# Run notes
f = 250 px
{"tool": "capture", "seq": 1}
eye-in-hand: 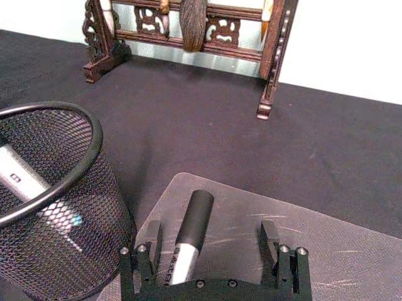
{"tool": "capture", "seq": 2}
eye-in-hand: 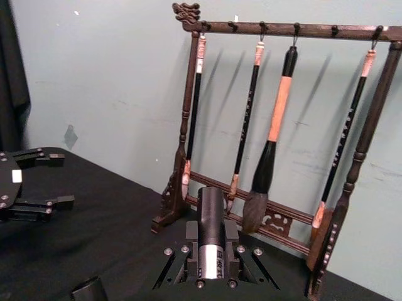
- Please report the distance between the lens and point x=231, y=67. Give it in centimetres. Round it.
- around 41 centimetres
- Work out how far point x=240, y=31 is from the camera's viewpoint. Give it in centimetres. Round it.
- around 33 centimetres
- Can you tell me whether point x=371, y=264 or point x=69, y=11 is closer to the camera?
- point x=371, y=264
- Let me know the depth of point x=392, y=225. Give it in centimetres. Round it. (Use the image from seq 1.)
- around 20 centimetres
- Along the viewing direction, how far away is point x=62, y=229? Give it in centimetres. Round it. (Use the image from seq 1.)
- around 12 centimetres
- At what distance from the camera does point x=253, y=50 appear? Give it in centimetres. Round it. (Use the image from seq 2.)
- around 38 centimetres
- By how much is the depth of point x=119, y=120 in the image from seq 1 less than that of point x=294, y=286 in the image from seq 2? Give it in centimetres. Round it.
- 5 centimetres
